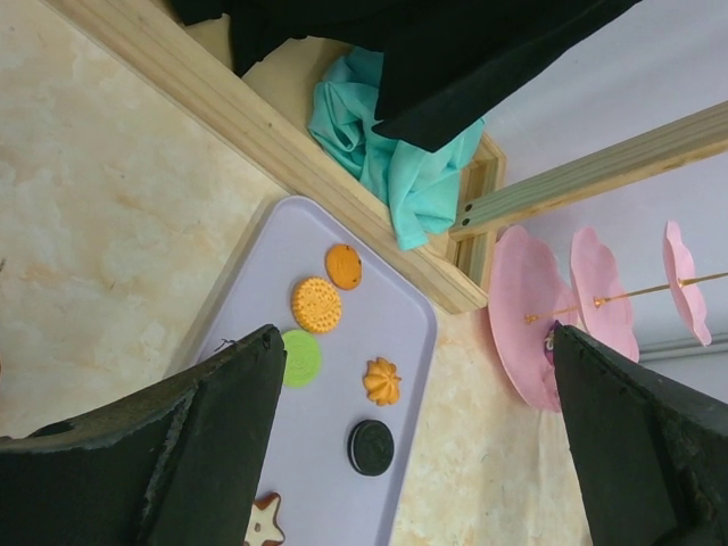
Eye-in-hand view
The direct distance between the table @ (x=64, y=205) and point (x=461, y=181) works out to 17.0 inches.
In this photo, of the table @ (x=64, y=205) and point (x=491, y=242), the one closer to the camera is the table @ (x=64, y=205).
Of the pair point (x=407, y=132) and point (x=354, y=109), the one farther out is point (x=354, y=109).
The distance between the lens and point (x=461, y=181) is 24.3 inches.
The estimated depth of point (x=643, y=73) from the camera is 20.0 inches.
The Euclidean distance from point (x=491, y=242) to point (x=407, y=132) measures 9.7 inches.
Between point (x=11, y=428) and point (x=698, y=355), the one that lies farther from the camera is point (x=698, y=355).
